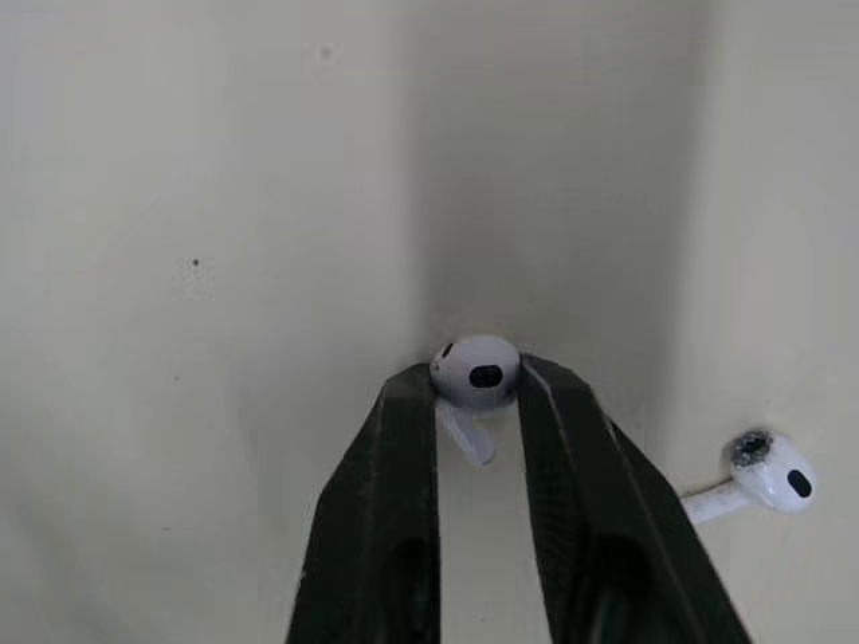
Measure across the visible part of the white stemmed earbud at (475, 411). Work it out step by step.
True size ≈ 2.5 cm
Edges: (475, 336), (475, 463)
Apparent size = 463 − 336 = 127 px
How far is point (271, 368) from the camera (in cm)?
9.8
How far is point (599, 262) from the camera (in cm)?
9.5
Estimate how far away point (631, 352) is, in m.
0.104
